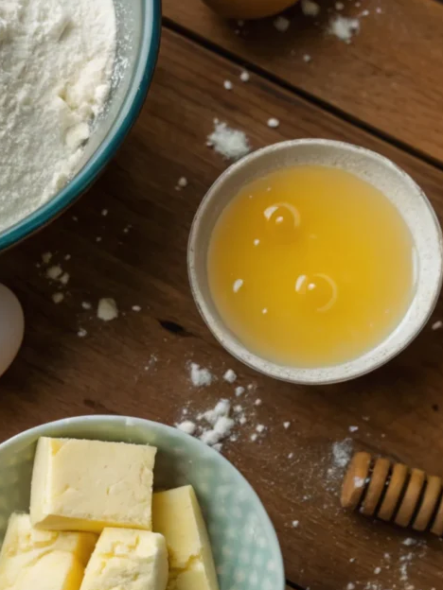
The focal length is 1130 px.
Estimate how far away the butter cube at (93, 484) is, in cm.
38.3
